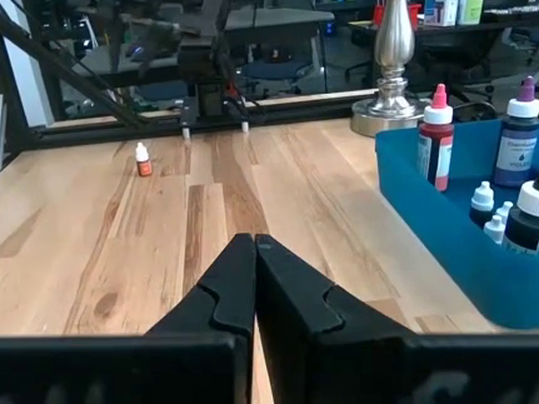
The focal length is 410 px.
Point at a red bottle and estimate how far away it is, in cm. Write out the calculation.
Location: (434, 145)
Edge pixels: (420, 135), (453, 138)
Span in pixels = √((453 - 420)² + (138 - 135)²) = 33 px
Real span ≈ 3.4 cm
Distance = focal length × real span / span in pixels = 410 × 3.4 / 33 = 42.2 cm
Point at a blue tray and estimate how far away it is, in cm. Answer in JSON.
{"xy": [532, 292], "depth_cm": 25.9}
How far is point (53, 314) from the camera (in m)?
0.343
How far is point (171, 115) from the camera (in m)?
0.792
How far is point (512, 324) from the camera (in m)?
0.278
